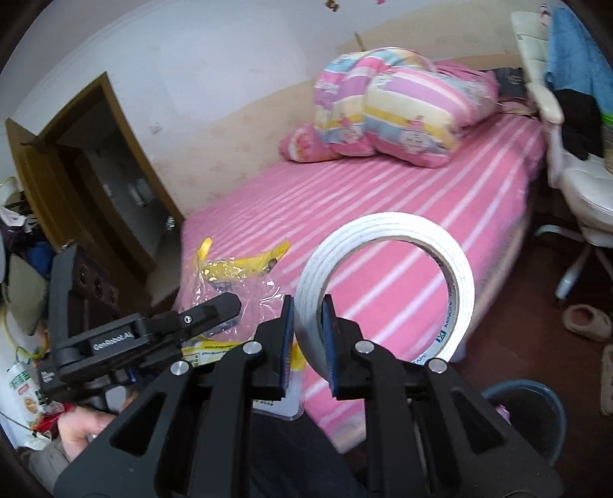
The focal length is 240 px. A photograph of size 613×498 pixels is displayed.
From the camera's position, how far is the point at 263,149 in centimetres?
187.6

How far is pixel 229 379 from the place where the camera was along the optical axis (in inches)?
2.38

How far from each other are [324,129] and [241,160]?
3.795 ft

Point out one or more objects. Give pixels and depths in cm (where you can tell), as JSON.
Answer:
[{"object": "wrapper", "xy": [238, 268], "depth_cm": 17.7}, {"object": "white chair", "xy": [575, 180]}, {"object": "pink striped sheet", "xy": [383, 199], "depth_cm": 58.1}, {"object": "folded quilt", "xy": [395, 115], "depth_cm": 60.1}]

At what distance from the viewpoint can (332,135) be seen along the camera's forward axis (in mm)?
851

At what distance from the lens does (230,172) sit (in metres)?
1.80

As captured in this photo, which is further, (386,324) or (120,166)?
(120,166)

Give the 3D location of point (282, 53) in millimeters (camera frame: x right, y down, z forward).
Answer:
(-230, -1772, 1621)

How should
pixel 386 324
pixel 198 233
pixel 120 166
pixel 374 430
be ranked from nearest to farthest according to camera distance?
1. pixel 374 430
2. pixel 386 324
3. pixel 198 233
4. pixel 120 166

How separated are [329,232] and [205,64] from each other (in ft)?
6.24

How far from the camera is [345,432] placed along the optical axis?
0.34 meters

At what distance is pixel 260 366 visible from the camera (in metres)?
0.07

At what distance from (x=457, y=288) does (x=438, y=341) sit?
38 mm

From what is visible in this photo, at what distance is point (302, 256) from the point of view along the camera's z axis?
20.94 inches

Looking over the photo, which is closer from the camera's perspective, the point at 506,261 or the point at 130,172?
the point at 506,261

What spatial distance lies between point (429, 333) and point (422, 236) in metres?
0.33

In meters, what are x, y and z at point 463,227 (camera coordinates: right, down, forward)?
(0.325, -0.039, 0.414)

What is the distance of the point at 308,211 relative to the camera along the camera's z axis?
711 millimetres
